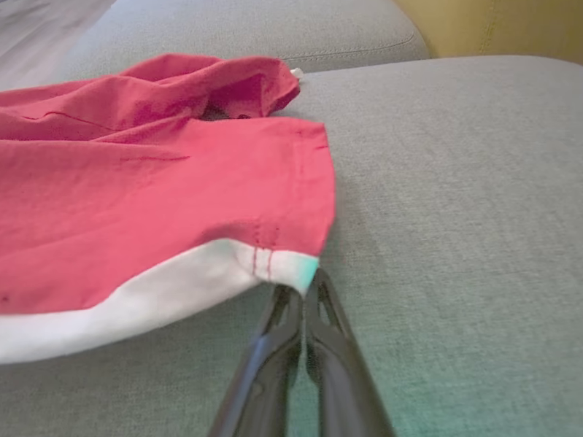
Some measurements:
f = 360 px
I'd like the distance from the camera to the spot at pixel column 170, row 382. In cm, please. 12.9 cm
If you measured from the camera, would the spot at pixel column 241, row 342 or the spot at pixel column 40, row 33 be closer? the spot at pixel column 241, row 342
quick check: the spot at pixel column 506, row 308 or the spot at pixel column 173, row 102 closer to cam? the spot at pixel column 506, row 308
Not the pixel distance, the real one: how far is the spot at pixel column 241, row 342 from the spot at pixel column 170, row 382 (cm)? 2.9 cm
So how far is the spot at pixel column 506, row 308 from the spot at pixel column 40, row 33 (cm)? 258.8 cm
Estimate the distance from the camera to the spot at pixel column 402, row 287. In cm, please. 15.2 cm
